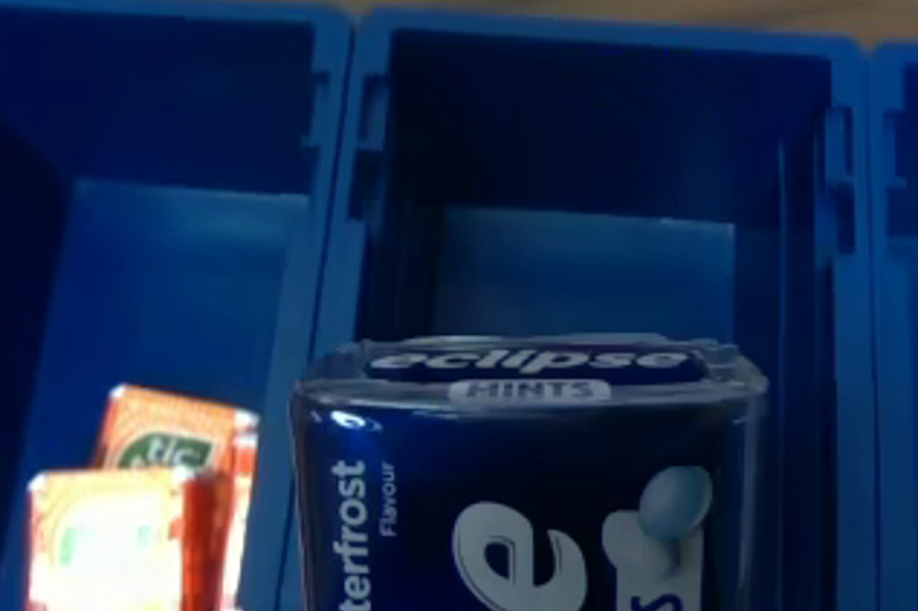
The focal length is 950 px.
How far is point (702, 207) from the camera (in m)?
0.248
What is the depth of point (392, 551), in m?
0.076
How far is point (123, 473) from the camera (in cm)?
21.1
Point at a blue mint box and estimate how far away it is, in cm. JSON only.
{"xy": [534, 603], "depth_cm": 7.5}
